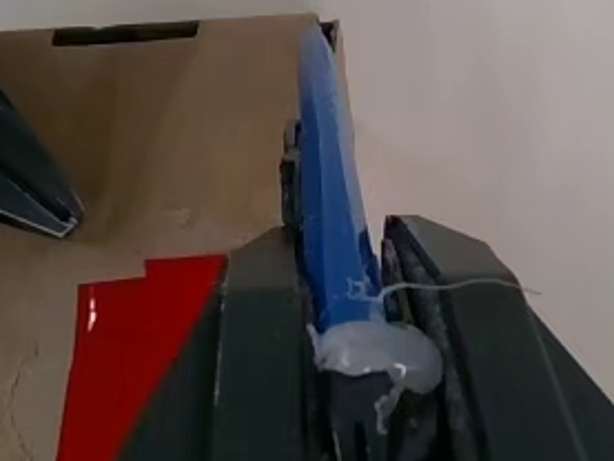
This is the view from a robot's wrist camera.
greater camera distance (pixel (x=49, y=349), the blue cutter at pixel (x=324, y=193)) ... pixel (x=49, y=349)
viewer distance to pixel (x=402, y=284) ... 7.9 centimeters
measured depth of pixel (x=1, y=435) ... 15.0 centimeters
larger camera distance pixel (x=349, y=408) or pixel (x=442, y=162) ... pixel (x=442, y=162)
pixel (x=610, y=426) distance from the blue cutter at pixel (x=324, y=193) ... 3.7 centimeters
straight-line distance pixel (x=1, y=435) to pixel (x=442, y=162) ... 13.4 centimeters
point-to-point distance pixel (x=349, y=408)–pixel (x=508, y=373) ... 1.2 centimeters
